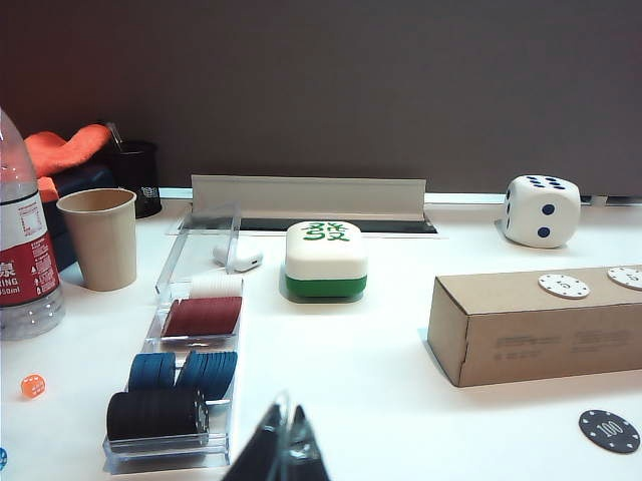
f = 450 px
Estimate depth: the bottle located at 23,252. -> Its depth is about 15.0 in.
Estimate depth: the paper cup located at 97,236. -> Its depth is about 18.1 in.
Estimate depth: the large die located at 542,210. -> Its depth is about 23.7 in.
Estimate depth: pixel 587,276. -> Its depth is about 15.9 in.
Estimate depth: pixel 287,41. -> Its depth is about 25.8 in.
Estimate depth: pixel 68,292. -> Its depth is about 19.2 in.
